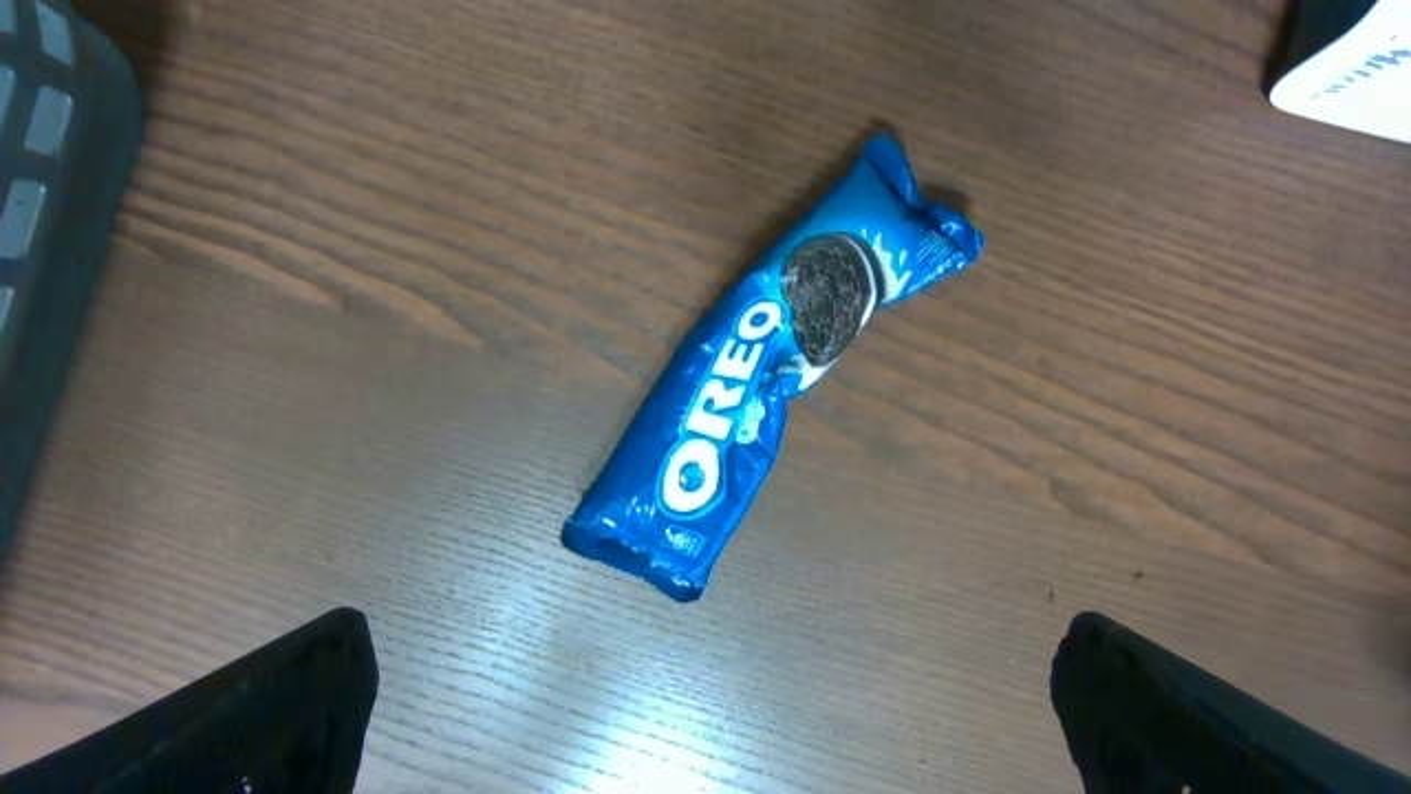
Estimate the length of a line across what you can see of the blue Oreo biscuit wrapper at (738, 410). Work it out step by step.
Actual size ≈ 18.5 cm
Edge pixels: (613, 563), (918, 192)
Size in pixels = √((918 − 613)² + (563 − 192)²) = 480 px
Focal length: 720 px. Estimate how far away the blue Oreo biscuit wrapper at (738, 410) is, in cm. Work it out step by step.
Distance from the camera = focal length × actual size ÷ size in pixels = 720 × 18.5 ÷ 480 = 27.8 cm
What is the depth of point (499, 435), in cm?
29.4
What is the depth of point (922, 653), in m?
0.30
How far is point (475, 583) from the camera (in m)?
0.30
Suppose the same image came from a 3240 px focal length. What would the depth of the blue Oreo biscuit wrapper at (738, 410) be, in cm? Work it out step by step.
Distance from the camera = focal length × actual size ÷ size in pixels = 3240 × 18.5 ÷ 480 = 124.9 cm
